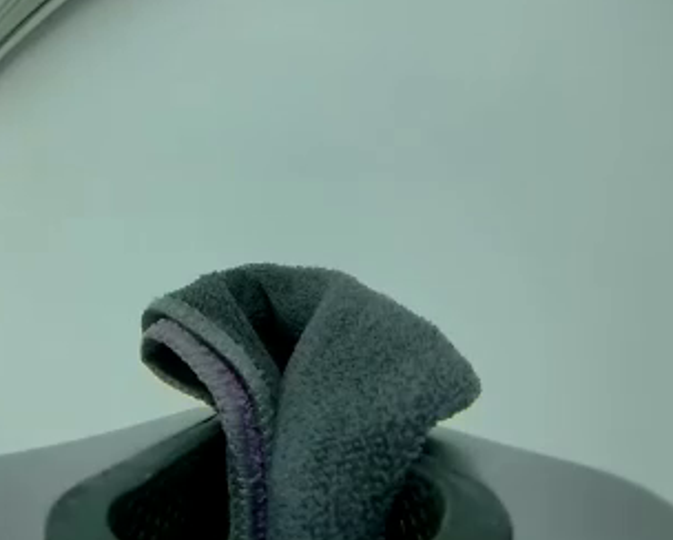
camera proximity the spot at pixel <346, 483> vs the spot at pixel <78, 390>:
The spot at pixel <346, 483>.
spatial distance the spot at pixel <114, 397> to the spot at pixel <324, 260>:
52.2 cm.
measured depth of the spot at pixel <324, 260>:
53.5 cm.
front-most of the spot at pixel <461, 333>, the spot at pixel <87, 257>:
The spot at pixel <461, 333>.
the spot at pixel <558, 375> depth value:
42.8 cm.
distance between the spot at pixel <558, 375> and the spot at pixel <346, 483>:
48.8 cm.
